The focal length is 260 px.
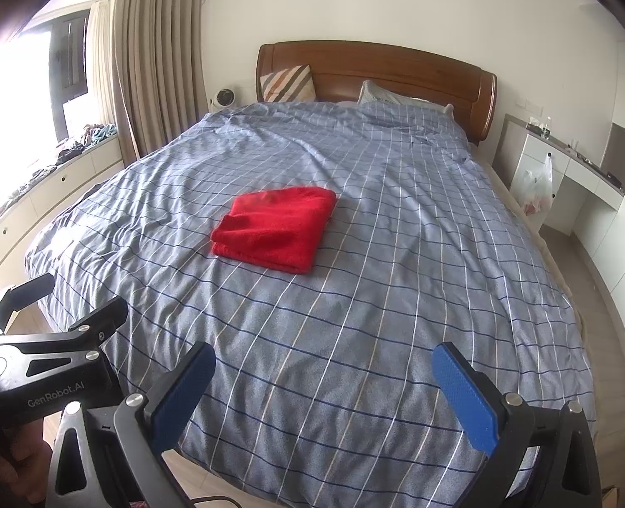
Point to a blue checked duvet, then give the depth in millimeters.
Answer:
(402, 275), 405 millimeters

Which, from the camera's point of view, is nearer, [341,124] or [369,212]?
[369,212]

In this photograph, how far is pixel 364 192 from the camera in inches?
24.00

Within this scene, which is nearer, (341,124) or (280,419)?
(280,419)

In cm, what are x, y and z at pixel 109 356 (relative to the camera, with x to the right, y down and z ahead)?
(-32.0, 15.3, 28.3)

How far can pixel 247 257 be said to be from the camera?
0.416m

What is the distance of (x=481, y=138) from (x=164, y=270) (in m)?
2.019

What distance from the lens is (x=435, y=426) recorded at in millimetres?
224

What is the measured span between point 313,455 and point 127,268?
44.3 centimetres

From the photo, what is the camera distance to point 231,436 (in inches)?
9.58

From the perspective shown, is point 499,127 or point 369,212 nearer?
point 369,212

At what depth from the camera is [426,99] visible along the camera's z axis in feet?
4.678

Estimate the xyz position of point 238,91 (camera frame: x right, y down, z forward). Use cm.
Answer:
(-67.6, -147.9, 192.1)

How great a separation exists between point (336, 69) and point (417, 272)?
174.8 cm

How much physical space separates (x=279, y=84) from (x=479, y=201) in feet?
5.339

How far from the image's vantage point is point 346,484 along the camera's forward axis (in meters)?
0.201

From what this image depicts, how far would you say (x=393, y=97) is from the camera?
139.9 centimetres

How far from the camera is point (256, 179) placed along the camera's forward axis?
66.5cm
